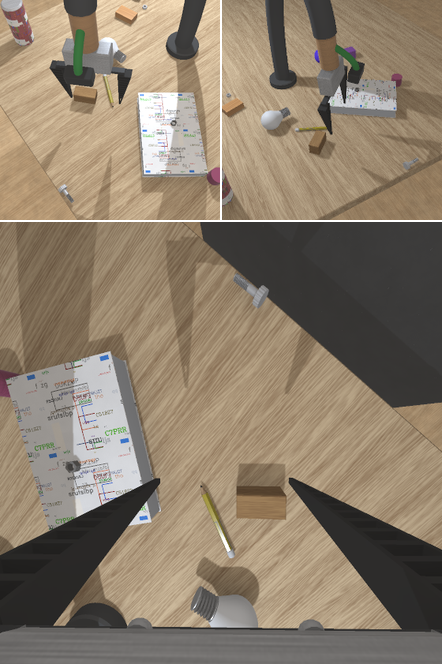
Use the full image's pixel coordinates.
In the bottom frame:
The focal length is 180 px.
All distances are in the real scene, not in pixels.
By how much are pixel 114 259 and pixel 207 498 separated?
0.31 metres

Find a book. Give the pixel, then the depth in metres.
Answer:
[84,432], 0.214 metres

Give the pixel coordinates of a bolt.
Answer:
[252, 291]

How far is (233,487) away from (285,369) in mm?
157

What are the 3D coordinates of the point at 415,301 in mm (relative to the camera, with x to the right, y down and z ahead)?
(427, -311, 398)

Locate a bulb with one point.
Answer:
[224, 609]

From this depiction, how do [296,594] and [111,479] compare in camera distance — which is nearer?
[111,479]

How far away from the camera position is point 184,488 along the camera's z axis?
240 millimetres

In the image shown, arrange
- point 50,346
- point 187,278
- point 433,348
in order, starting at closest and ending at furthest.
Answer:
point 187,278, point 50,346, point 433,348

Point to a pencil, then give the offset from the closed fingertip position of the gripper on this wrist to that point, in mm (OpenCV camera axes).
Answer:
[217,523], offset (-7, 72, 84)

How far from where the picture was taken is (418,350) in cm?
47.5

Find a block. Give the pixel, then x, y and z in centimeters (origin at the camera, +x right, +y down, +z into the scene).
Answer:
[260,502], at (4.4, 6.6, 20.0)

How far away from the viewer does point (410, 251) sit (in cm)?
34.3

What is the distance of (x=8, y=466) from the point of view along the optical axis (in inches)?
10.27

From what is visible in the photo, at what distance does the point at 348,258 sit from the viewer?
42.3 centimetres

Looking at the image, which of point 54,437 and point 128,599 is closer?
point 54,437

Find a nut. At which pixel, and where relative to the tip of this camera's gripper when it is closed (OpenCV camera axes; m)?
(70, 467), offset (-0.183, -0.001, 0.069)

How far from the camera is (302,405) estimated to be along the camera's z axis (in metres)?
0.22

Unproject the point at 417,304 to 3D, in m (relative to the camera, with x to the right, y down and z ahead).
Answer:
(0.434, -0.306, 0.400)

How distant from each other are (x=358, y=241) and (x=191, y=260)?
1.401 feet

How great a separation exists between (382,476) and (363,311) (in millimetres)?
528

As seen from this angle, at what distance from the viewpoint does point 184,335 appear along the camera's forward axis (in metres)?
0.22

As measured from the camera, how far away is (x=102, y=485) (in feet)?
0.72
